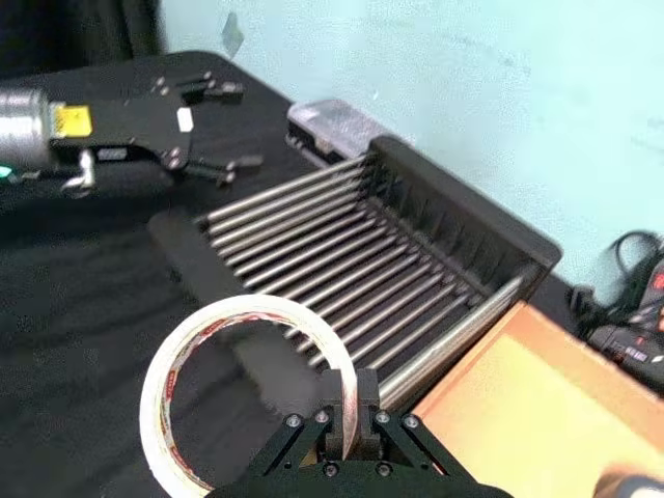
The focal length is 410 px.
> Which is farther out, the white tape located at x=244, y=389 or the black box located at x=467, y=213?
the black box
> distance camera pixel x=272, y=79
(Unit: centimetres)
70.8 centimetres
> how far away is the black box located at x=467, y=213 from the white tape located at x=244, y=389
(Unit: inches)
9.6 inches
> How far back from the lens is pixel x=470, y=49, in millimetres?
419 millimetres
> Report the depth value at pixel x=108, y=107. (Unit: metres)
0.300 metres
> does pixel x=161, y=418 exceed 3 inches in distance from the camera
yes
